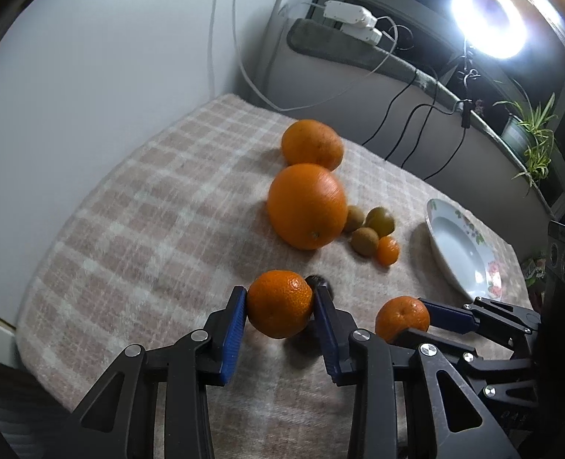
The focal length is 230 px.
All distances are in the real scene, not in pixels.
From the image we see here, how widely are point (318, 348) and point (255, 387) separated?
5.0 centimetres

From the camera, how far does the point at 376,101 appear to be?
417 millimetres

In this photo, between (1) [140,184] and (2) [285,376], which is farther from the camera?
(1) [140,184]

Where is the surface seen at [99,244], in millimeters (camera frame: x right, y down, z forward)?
(-141, 11, 133)

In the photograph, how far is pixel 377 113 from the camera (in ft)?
1.431

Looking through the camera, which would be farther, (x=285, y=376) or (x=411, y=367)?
(x=285, y=376)

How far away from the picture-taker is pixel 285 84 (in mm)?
454

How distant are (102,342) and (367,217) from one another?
25.8 cm

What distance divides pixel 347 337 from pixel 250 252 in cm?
11.0

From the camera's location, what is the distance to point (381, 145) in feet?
1.595

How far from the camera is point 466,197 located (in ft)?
1.604

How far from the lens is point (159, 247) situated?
5.94 inches

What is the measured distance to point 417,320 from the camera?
0.117 meters

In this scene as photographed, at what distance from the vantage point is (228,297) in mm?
144

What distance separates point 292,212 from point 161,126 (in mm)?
223

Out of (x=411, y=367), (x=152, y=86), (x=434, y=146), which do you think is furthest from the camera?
(x=434, y=146)

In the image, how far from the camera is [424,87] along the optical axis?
347 millimetres

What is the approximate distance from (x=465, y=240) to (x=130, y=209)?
16.94 inches

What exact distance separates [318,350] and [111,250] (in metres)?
0.166

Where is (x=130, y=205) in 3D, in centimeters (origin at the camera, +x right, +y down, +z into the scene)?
(-13.2, -2.2, 16.5)

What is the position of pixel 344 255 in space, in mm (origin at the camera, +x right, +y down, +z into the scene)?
(56, 23, 197)

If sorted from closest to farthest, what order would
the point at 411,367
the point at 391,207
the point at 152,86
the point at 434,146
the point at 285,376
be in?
the point at 411,367
the point at 285,376
the point at 152,86
the point at 391,207
the point at 434,146
